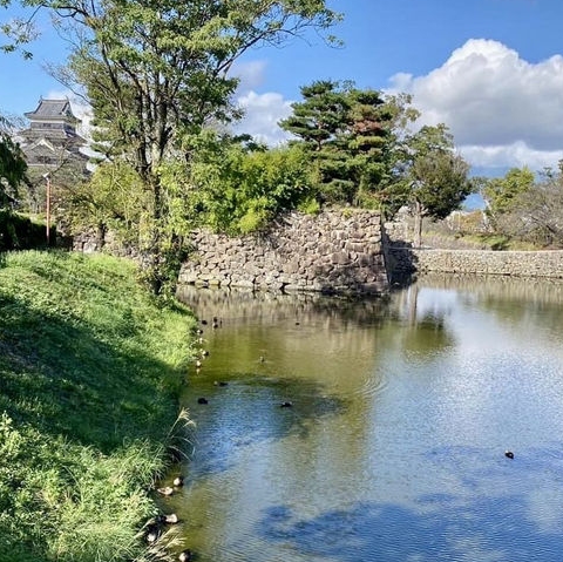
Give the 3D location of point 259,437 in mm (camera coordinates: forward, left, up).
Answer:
(9194, 296, -2149)

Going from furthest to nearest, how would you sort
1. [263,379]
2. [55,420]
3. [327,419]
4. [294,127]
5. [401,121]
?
[401,121] > [294,127] > [263,379] > [327,419] > [55,420]

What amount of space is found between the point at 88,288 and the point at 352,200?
24.5m

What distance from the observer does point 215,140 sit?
1546cm

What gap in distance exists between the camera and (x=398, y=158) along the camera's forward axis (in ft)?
137

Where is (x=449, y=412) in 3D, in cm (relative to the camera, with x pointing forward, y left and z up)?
(1074, -275, -214)

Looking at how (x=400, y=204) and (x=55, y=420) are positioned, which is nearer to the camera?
(x=55, y=420)

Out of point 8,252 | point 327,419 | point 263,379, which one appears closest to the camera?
point 327,419

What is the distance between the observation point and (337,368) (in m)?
13.4

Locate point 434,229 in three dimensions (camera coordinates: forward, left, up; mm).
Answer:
(48601, -11287, 3805)

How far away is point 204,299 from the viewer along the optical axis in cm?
2319

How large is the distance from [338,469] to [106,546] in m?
3.48

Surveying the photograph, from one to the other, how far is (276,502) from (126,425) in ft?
7.25

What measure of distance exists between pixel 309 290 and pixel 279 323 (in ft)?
25.4

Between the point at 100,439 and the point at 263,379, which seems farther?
the point at 263,379

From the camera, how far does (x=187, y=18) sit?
15.1 metres

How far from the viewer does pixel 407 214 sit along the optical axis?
48918mm

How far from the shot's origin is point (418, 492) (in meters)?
7.61

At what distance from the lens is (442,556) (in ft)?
20.3

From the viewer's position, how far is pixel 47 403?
24.8 feet

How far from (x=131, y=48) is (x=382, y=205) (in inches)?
1092

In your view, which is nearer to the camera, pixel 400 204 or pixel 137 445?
pixel 137 445

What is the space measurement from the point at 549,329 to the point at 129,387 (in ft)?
46.3
